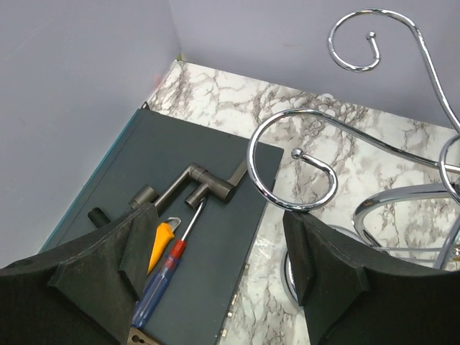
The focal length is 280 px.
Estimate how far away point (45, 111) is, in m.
0.39
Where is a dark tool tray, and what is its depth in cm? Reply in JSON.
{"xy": [157, 145], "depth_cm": 49.6}
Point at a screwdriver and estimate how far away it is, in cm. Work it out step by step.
Location: (157, 285)
Edge pixels: (135, 326), (203, 198)
Apparent span = sqrt((203 - 135)**2 + (326 - 198)**2) = 145 px
Actual span ~ 19.0 cm
Depth = focal length * actual span / apparent span = 280 * 19.0 / 145 = 36.7 cm
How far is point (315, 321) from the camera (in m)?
0.10
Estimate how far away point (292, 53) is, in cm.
58.0
